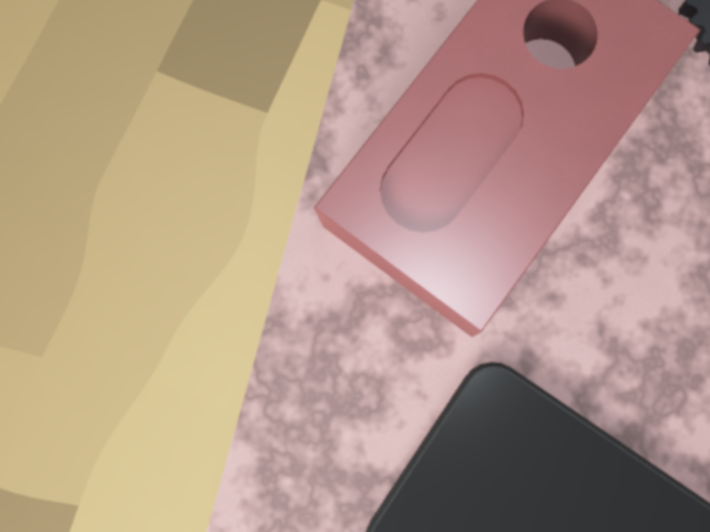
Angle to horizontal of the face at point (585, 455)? 0 degrees
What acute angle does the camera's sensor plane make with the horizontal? 8 degrees
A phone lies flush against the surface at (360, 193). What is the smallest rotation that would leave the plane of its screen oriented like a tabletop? 0 degrees
